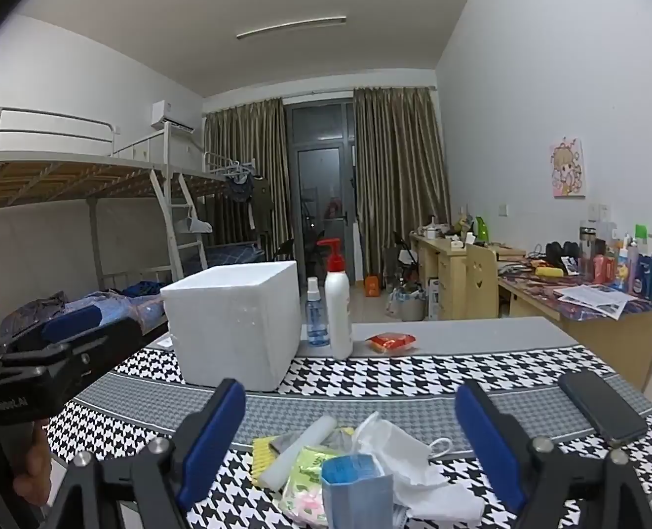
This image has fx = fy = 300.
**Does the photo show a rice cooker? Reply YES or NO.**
NO

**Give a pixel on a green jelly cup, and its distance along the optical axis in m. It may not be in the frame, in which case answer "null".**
null

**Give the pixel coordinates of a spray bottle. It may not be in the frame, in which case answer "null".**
(318, 318)

